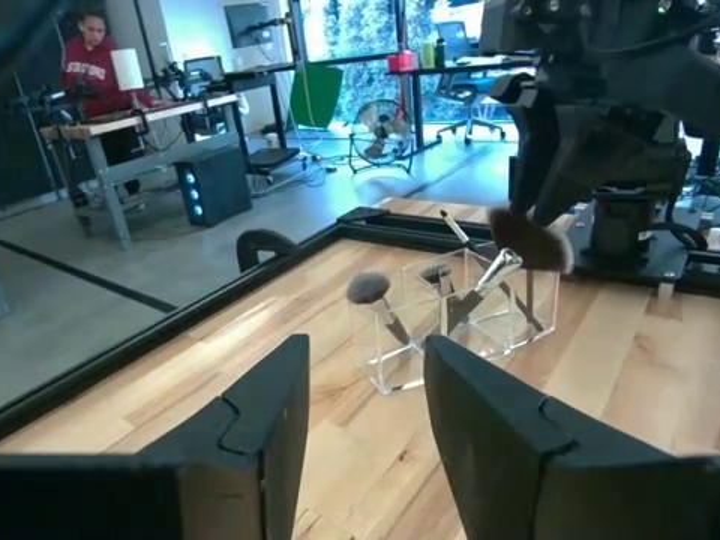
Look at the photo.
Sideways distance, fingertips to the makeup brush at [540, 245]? Looks like 150 millimeters to the right.
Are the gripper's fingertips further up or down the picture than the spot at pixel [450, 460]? The gripper's fingertips are further up in the picture.
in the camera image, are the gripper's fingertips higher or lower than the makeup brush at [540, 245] The gripper's fingertips are lower in the camera image.
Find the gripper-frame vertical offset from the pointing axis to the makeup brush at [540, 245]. Shift 48 millimeters down.
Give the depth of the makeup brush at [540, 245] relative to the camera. Roughly 362 millimeters from the viewpoint.
